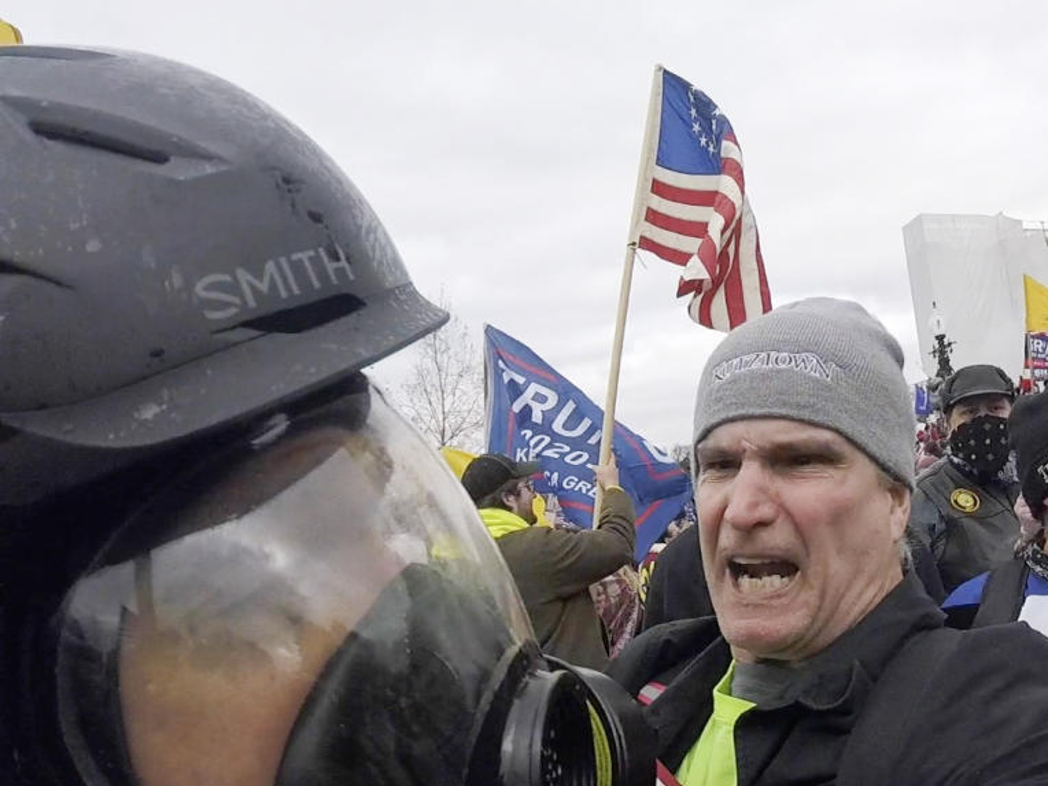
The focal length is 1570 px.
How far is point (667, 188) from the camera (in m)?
5.348
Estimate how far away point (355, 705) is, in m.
2.282
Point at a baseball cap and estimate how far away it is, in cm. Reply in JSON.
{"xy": [494, 473], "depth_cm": 493.7}
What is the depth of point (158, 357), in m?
2.275
